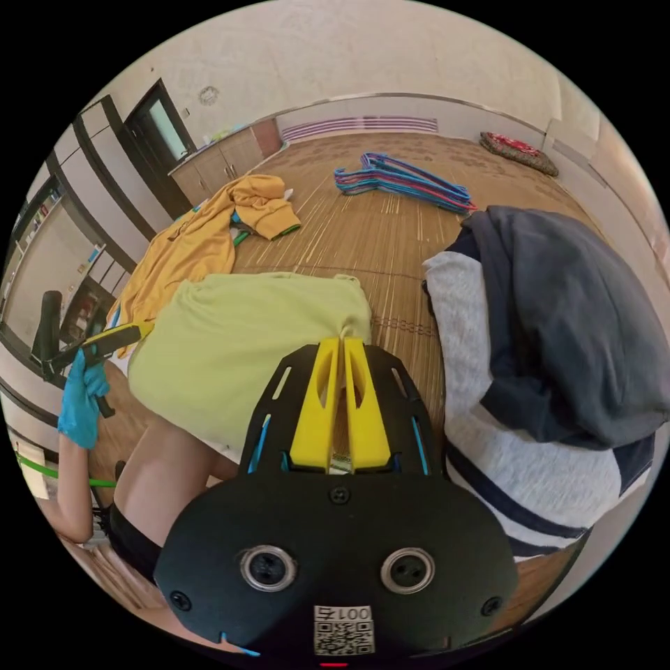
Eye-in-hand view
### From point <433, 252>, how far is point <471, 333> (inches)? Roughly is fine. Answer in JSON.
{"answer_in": 9}

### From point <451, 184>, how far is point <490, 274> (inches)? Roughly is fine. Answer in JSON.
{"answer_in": 16}

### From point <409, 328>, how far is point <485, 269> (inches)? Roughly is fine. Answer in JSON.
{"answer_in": 5}

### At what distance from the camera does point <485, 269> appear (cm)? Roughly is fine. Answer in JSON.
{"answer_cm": 13}

